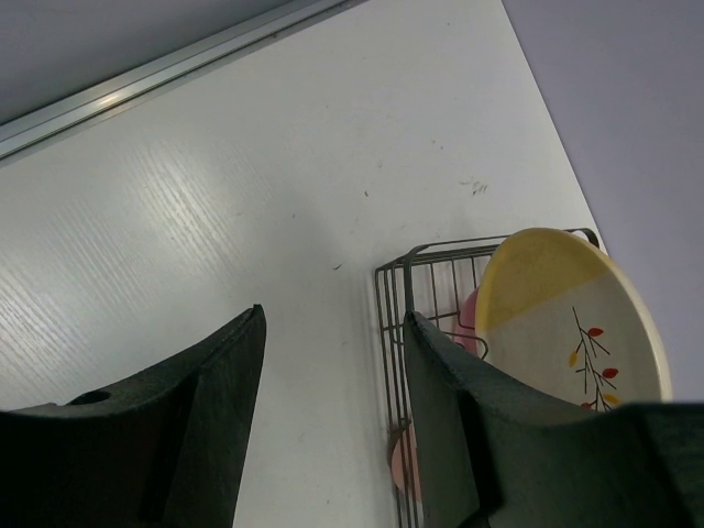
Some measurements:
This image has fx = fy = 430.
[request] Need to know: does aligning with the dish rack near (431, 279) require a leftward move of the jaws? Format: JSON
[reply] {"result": false}
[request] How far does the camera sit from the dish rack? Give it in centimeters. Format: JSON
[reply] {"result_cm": 50.0}
